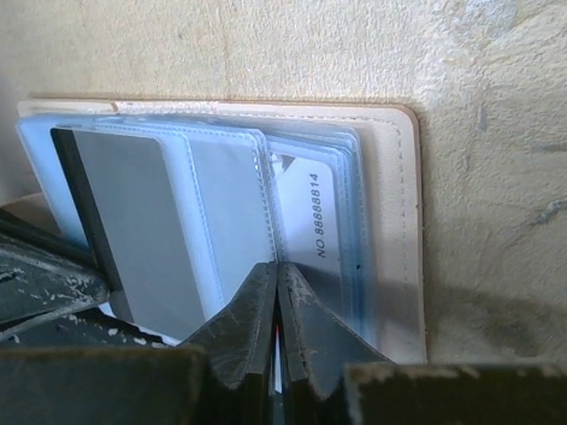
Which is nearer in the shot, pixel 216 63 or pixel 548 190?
pixel 548 190

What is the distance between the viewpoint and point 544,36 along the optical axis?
0.311 feet

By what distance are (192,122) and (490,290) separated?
0.299ft

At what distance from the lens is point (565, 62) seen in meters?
0.095

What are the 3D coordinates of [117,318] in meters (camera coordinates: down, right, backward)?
(0.046, -0.072, -0.228)

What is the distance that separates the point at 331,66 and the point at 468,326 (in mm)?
75

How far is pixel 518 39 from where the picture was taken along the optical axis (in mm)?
97

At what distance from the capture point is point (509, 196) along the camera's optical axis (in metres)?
0.113

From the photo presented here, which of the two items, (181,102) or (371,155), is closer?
(371,155)

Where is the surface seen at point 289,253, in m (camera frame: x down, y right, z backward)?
(0.011, 0.002, -0.148)

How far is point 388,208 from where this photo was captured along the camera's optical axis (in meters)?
0.131

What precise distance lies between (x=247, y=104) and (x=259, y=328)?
69 mm

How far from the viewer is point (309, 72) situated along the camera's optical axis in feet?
0.416

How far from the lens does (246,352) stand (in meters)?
0.083

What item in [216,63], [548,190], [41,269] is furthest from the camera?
[41,269]

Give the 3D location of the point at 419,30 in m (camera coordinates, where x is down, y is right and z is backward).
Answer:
(-0.038, 0.028, -0.107)

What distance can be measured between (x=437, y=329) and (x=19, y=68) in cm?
17.6

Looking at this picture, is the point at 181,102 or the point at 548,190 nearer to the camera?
the point at 548,190

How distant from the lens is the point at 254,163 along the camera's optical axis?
5.49 inches

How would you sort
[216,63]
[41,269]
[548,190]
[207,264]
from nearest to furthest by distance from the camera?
[548,190] < [216,63] < [207,264] < [41,269]

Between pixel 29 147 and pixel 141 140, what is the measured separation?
0.203 ft

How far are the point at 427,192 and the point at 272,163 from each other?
40 mm

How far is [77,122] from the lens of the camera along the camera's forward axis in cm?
17.4
